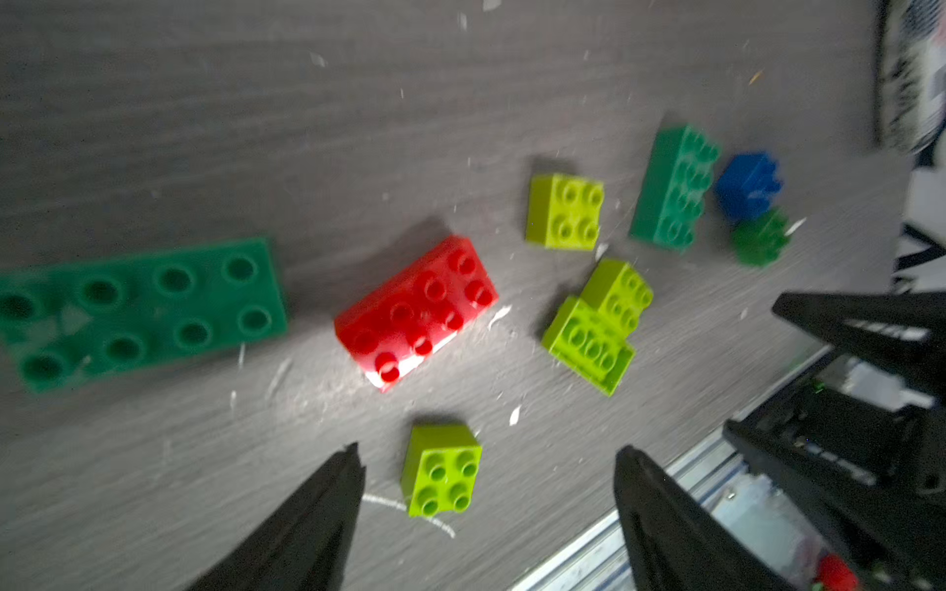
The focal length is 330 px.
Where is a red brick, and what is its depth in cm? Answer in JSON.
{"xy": [417, 307], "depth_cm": 13.5}
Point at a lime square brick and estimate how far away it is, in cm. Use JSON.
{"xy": [442, 471], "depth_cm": 15.5}
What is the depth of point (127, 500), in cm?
11.9
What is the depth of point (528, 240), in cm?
17.2
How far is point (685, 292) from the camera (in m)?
0.25
